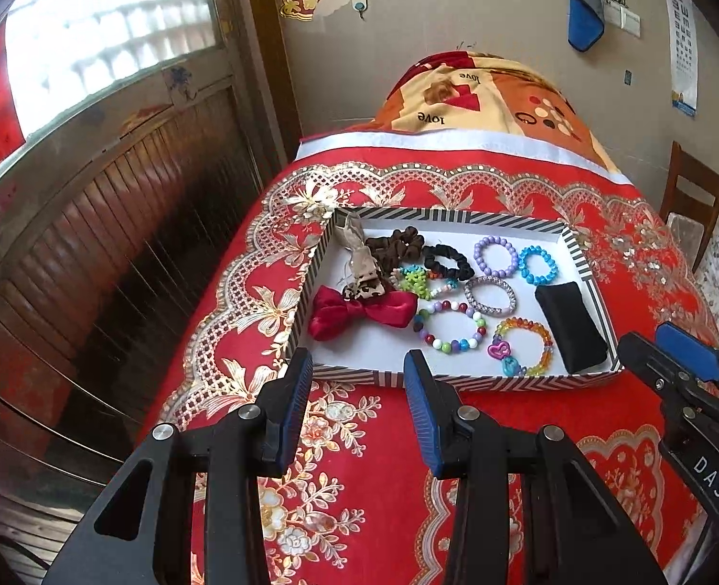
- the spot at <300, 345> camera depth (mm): 276
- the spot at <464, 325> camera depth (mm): 291
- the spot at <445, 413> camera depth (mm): 81
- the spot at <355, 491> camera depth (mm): 202
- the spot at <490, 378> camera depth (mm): 215
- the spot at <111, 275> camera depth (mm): 303
